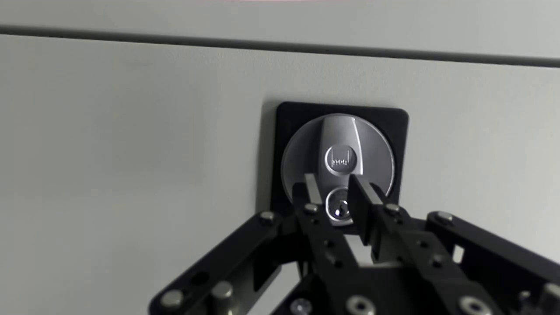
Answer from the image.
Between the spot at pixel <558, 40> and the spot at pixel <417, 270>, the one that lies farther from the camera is the spot at pixel <558, 40>.
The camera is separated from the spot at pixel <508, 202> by 0.206 metres.
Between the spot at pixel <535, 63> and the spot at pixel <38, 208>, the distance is 0.355 metres.
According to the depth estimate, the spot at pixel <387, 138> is 0.196 metres from the camera.
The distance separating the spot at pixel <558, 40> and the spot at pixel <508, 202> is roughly 0.111 metres.
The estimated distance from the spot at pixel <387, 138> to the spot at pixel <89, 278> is 0.230 metres.
